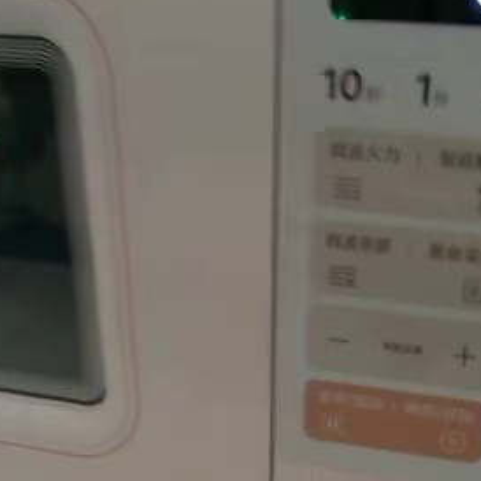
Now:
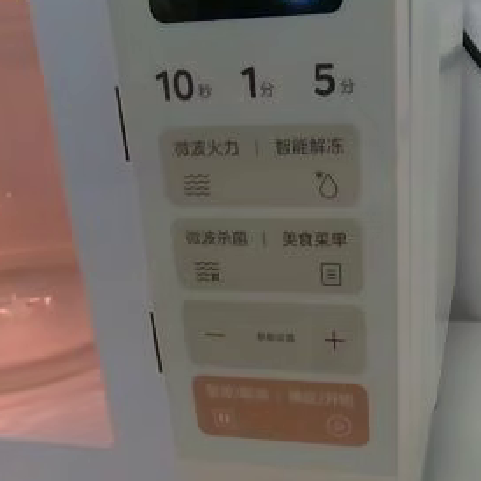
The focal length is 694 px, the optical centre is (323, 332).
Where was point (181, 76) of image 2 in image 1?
[350, 76]
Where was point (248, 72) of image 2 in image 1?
[424, 80]
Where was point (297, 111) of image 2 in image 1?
[469, 124]
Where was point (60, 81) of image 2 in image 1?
[216, 67]
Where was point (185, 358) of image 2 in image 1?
[301, 362]
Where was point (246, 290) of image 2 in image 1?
[381, 299]
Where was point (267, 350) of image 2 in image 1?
[392, 360]
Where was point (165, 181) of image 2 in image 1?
[314, 181]
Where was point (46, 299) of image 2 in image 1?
hidden
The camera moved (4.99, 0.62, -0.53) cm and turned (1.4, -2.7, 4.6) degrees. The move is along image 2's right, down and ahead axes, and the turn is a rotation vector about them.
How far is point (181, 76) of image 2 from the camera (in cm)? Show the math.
Same point in image 1: (350, 76)
Lens distortion: small
Without the rotation = (350, 76) rotated by (-1.4, 2.7, -4.6) degrees = (363, 92)
Disparity in x = 363 - 181 = 182 px
Pixels from centre = 363 - 323 = 40 px
Depth = (focal length * move right - pixels from centre * move ahead) / disparity = (694 * 4.99 - 40 * (-0.53)) / 182 = (3463.06 - (-21.2)) / 182 = 3484.26 / 182 = 19.1 cm
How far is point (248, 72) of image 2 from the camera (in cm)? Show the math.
Same point in image 1: (424, 80)
Lens distortion: small
Without the rotation = (424, 80) rotated by (-1.4, 2.7, -4.6) degrees = (437, 89)
Disparity in x = 437 - 248 = 189 px
Pixels from centre = 437 - 323 = 114 px
Depth = (focal length * move right - pixels from centre * move ahead) / disparity = (694 * 4.99 - 114 * (-0.53)) / 189 = (3463.06 - (-60.42)) / 189 = 3523.48 / 189 = 18.6 cm
